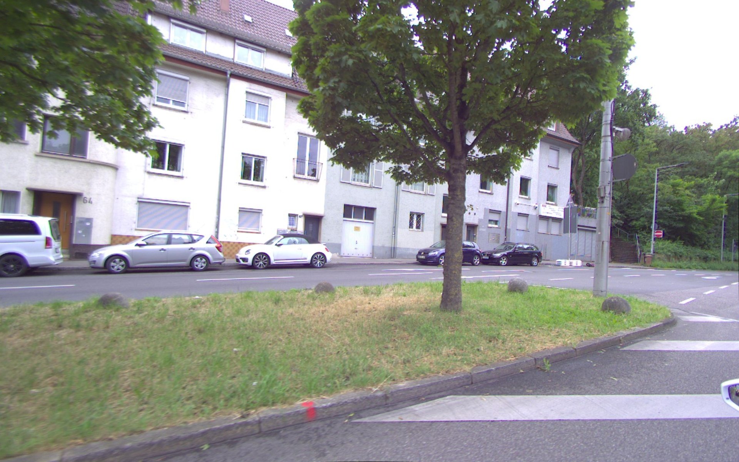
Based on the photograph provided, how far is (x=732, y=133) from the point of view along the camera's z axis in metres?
51.1

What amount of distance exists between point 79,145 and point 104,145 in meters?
0.85

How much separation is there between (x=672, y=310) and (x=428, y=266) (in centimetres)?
1037

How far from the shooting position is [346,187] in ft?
73.6

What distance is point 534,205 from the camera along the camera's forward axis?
30.3 m

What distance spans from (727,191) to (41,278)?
63.4 metres

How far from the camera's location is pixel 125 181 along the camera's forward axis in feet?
55.6

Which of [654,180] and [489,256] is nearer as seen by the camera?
[489,256]

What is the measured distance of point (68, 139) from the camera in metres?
15.3

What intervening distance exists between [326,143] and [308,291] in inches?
119

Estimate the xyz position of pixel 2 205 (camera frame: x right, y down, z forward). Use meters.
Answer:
(-14.08, -1.03, 14.41)

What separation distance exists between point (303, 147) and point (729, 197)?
52153 mm

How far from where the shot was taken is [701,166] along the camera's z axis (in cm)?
4922

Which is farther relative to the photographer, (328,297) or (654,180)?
(654,180)

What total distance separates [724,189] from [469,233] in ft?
134

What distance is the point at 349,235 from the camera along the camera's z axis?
2290 centimetres

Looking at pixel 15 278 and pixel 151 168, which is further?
pixel 151 168

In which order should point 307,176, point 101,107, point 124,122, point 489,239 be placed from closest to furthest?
1. point 101,107
2. point 124,122
3. point 307,176
4. point 489,239

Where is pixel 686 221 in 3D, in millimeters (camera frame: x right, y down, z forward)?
(32626, -1224, 39291)

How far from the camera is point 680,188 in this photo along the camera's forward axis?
38.0 meters

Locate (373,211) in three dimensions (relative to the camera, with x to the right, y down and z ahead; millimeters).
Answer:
(88, -1351, 23510)

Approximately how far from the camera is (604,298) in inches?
292

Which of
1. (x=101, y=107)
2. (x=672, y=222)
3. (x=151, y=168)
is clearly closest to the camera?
(x=101, y=107)
